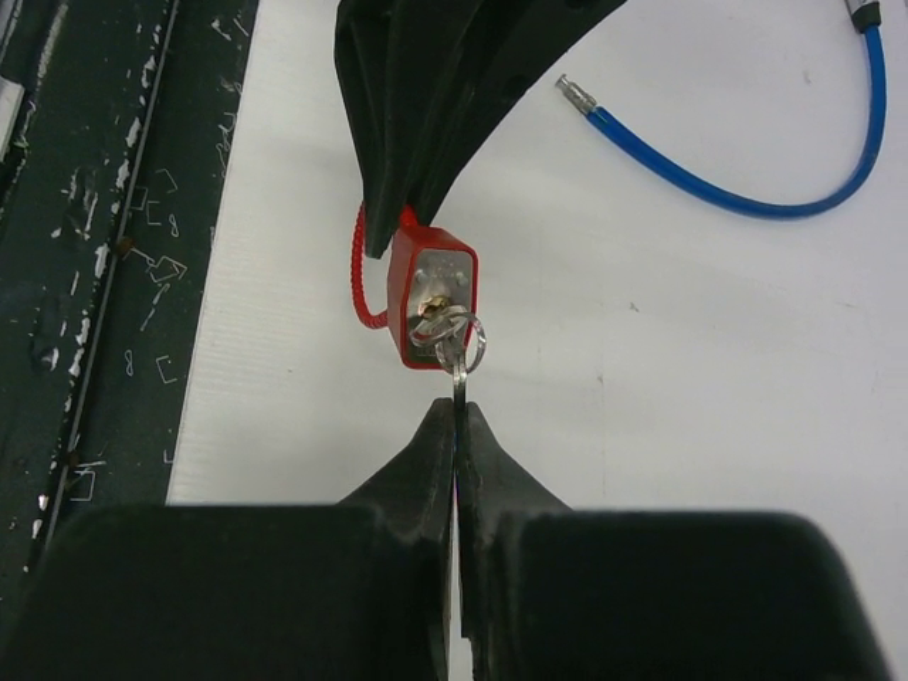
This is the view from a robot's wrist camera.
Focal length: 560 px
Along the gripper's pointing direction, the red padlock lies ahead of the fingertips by 24 mm.
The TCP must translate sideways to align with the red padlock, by 6 mm to the left.
